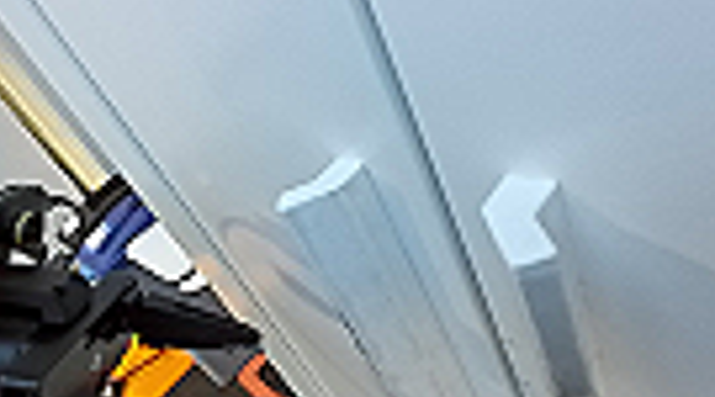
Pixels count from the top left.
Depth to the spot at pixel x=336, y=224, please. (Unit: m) 0.180 m.
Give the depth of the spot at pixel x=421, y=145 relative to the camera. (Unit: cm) 15.6 cm.
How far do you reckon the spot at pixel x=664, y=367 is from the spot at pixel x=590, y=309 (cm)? 2.7 cm.
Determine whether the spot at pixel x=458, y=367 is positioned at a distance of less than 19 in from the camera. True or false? True.
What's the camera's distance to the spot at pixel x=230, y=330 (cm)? 26.4 cm.
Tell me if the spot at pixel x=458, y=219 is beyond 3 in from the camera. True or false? True.
